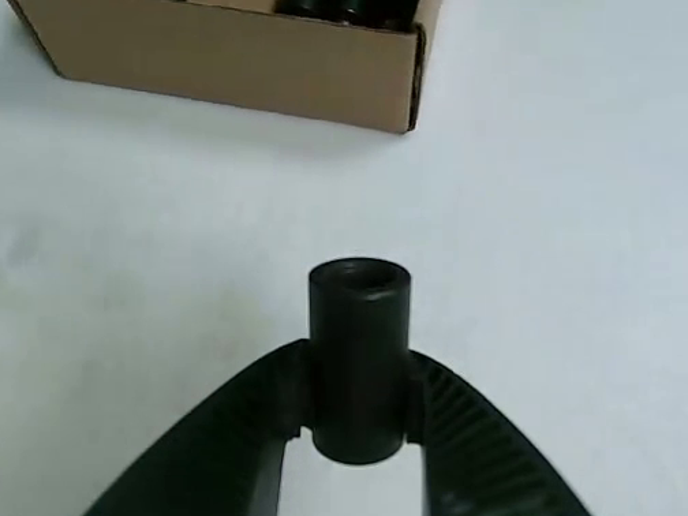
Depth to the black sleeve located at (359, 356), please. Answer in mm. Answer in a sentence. The distance between the camera and the black sleeve located at (359, 356) comes out to 116mm.
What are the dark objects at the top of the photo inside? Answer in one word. Box
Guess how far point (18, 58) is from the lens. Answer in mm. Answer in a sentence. The photo places point (18, 58) at a depth of 272mm.
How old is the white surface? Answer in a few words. Can't tell from the photo
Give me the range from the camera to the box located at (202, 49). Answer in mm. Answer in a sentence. The distance from the camera to the box located at (202, 49) is 232mm.
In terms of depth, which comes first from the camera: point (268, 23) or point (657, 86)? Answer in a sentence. From the camera's viewpoint, the closer of point (268, 23) and point (657, 86) is point (268, 23).
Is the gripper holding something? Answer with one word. Yes
